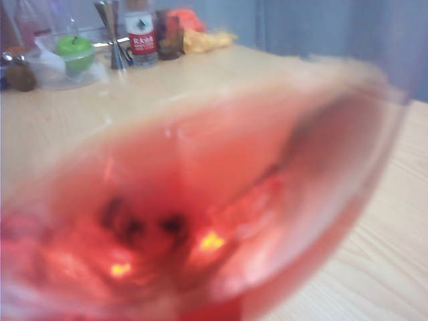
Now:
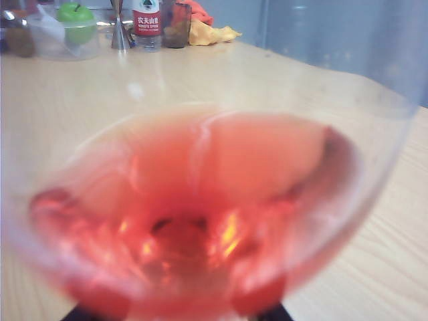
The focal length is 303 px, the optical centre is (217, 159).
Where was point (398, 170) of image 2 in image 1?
[386, 176]
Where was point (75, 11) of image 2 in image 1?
[73, 43]
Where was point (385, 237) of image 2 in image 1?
[369, 248]
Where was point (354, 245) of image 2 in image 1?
[339, 260]
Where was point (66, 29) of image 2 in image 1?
[66, 62]
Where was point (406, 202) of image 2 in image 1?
[391, 211]
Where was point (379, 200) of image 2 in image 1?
[365, 210]
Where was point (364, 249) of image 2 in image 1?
[348, 262]
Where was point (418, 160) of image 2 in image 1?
[406, 164]
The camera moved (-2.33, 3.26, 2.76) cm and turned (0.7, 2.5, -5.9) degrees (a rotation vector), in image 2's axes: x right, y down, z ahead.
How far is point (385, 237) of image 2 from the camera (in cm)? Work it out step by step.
Same point in image 1: (369, 248)
Lens distortion: small
Corrected for the turn = (369, 248) rotated by (-0.7, -2.5, 5.9) degrees = (343, 264)
Disparity in x = 343 - 385 = -42 px
Pixels from centre = 343 - 217 = 126 px
Depth = (focal length * move right - pixels from centre * move ahead) / disparity = (303 * (-2.33) - 126 * 2.76) / (-42) = (-705.99 - 347.76) / (-42) = -1053.75 / (-42) = 25.1 cm
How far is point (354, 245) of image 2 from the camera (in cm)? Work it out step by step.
Same point in image 1: (339, 260)
Lens distortion: small
Corrected for the turn = (339, 260) rotated by (-0.7, -2.5, 5.9) degrees = (313, 274)
Disparity in x = 313 - 354 = -41 px
Pixels from centre = 313 - 217 = 96 px
Depth = (focal length * move right - pixels from centre * move ahead) / disparity = (303 * (-2.33) - 96 * 2.76) / (-41) = (-705.99 - 264.96) / (-41) = -970.95 / (-41) = 23.7 cm
